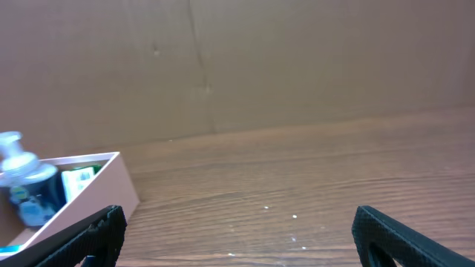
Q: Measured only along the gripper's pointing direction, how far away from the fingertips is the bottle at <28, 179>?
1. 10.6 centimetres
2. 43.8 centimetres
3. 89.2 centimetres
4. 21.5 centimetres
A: 4
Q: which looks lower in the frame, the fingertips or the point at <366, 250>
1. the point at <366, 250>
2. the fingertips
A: 1
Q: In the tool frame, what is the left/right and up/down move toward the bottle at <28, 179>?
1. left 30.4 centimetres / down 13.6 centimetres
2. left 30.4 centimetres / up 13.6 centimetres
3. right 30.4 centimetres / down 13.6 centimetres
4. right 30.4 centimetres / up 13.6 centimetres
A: 1
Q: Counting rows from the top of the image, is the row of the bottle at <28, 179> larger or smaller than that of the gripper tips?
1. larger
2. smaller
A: 2
